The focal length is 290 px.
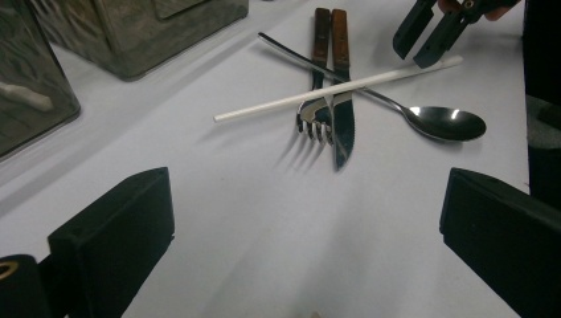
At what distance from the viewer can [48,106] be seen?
16.1cm

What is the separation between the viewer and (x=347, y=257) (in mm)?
142

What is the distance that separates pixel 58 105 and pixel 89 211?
14.1 centimetres

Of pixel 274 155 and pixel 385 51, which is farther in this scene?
pixel 385 51

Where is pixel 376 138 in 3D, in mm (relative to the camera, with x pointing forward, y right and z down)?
(197, 66, -14)

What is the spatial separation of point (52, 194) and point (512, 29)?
468mm

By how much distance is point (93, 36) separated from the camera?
188 millimetres

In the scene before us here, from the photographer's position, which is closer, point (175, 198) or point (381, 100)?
point (175, 198)

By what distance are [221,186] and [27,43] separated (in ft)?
0.387

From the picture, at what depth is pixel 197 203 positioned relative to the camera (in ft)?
0.496

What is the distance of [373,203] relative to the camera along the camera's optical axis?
6.45 inches

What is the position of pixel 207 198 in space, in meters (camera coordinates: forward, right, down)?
(0.154, -0.039, 0.021)

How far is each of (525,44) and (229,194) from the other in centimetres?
36.3

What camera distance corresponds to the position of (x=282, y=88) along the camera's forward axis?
219 mm

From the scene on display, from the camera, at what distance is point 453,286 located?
13.9 cm

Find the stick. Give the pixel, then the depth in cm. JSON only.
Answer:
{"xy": [331, 90], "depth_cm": 20.7}

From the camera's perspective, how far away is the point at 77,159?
160 millimetres

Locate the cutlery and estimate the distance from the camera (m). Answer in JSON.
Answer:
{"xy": [327, 118], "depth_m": 0.198}

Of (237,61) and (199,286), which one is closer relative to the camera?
(199,286)
